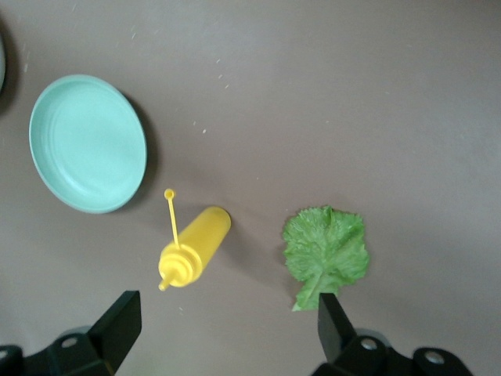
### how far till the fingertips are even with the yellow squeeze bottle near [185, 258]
144 millimeters

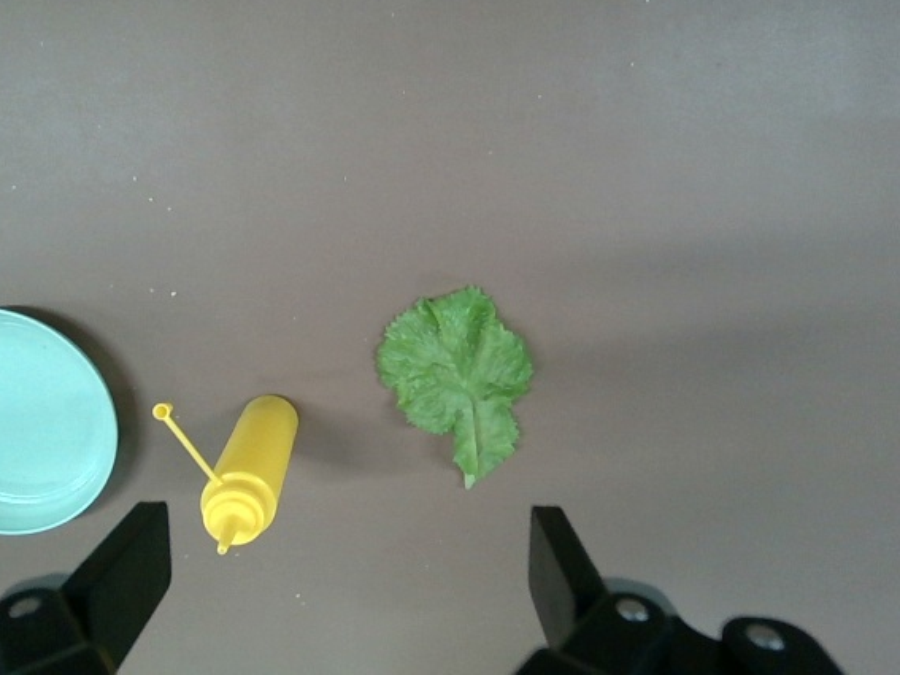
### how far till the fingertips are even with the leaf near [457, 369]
333 millimeters

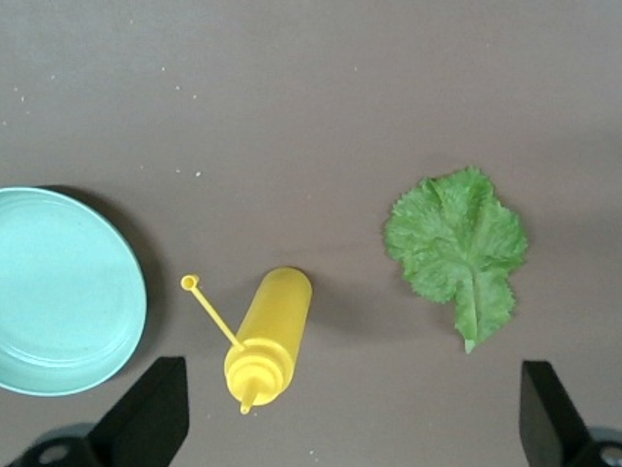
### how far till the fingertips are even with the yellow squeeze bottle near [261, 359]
205 millimeters

